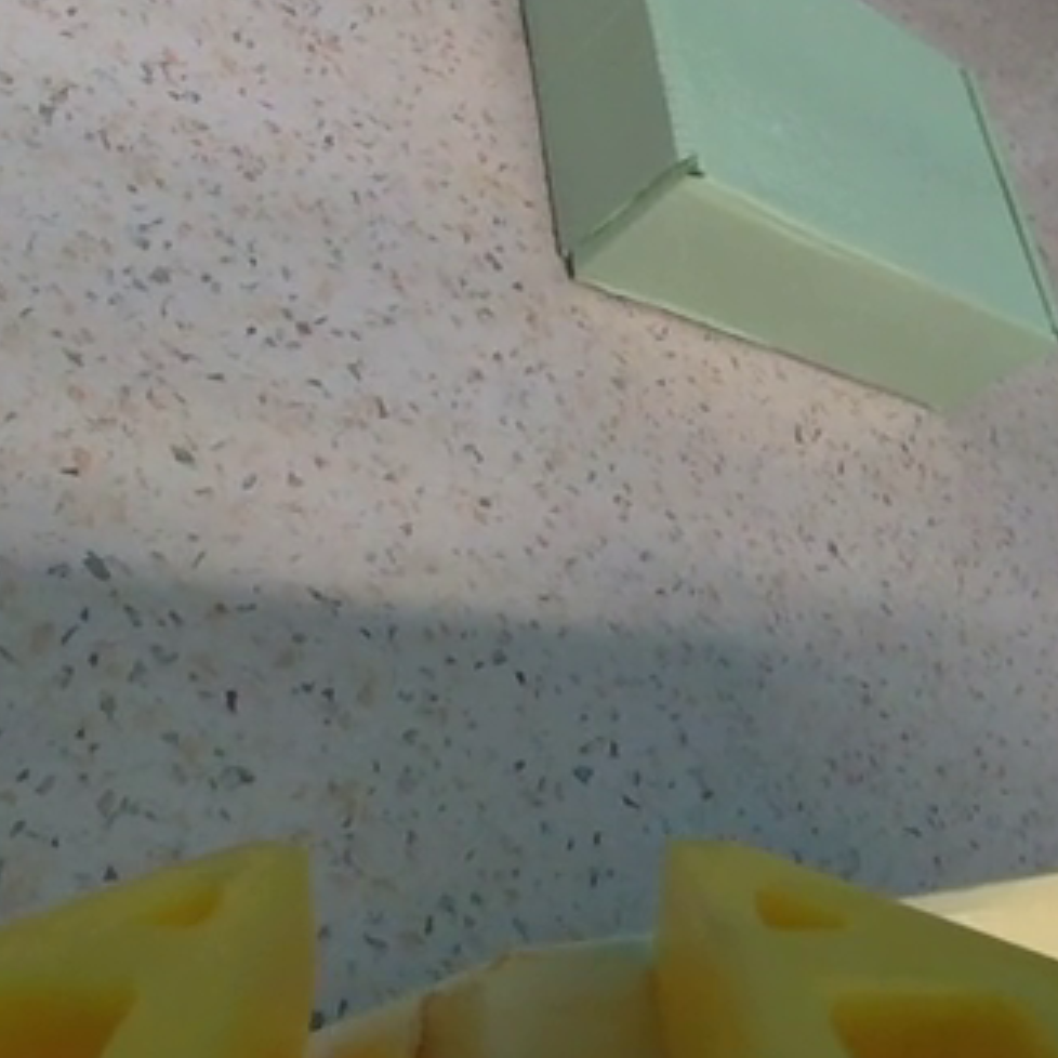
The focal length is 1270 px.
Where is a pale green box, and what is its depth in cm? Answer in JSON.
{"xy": [777, 173], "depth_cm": 29.2}
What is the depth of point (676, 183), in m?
0.271
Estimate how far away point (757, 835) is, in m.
0.254
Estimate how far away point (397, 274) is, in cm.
26.2
